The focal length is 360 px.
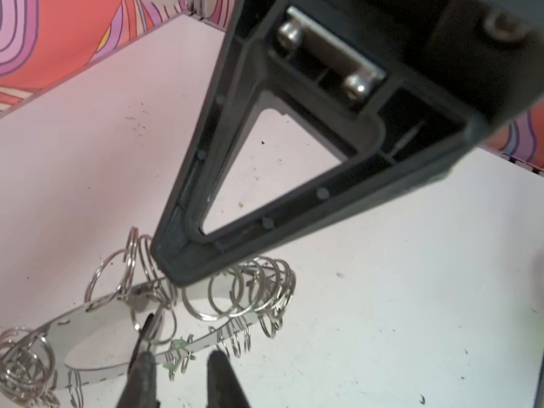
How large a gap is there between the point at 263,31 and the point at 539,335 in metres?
0.47

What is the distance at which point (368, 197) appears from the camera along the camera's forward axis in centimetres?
9.3

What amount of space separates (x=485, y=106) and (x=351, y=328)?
1.175 ft

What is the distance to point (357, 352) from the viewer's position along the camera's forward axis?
1.317ft

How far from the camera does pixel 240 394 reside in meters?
0.08

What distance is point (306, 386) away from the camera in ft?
1.22

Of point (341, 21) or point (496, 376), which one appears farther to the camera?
point (496, 376)

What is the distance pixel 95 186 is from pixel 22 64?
271 mm

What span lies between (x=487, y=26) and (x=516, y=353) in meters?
0.44

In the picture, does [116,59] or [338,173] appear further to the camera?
[116,59]

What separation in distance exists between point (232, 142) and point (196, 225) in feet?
0.09

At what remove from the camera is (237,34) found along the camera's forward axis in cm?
9.6

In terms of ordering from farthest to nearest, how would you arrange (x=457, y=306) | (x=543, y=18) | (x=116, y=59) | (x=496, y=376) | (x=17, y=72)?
1. (x=116, y=59)
2. (x=17, y=72)
3. (x=457, y=306)
4. (x=496, y=376)
5. (x=543, y=18)

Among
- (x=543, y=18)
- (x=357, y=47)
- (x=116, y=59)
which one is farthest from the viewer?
(x=116, y=59)

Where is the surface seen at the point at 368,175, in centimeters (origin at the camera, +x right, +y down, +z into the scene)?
(2.2, -0.7, 9.4)

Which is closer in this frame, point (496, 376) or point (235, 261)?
point (235, 261)

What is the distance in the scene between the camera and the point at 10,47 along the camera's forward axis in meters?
0.48

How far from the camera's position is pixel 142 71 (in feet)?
1.99

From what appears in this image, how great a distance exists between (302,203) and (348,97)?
2.7 centimetres

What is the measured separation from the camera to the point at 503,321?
17.90 inches

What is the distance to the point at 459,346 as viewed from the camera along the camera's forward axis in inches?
16.85

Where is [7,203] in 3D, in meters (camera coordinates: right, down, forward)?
(-0.339, 0.003, 0.405)

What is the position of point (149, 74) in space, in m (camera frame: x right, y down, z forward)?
(-0.220, -0.219, 0.607)
